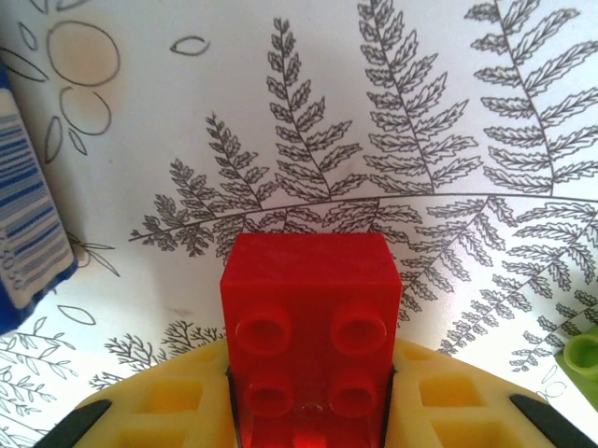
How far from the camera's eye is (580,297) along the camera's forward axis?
8.6cm

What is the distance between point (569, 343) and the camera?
8.8 cm

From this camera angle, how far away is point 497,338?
0.092 metres

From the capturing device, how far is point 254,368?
68 millimetres

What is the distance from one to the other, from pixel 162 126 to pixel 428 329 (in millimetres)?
77

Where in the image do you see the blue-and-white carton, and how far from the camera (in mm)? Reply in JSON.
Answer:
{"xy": [28, 187], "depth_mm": 66}

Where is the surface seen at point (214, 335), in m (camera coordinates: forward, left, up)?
(0.092, 0.022, -0.028)

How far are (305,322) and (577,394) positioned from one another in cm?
8.9

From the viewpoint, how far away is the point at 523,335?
0.091 m

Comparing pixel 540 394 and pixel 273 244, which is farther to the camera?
pixel 540 394

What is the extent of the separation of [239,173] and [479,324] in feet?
0.226

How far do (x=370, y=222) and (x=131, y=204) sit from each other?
51 mm

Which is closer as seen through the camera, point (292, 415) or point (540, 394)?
point (292, 415)

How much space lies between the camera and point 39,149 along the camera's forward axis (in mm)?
72

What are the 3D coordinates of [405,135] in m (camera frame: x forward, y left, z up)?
(0.071, -0.020, 0.017)

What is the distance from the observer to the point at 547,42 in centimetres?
6.4

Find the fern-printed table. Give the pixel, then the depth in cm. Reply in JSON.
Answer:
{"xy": [420, 112], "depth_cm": 6.9}

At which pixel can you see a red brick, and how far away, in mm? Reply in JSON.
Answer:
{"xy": [310, 309], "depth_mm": 63}

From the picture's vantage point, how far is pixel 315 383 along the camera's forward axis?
6.9 centimetres
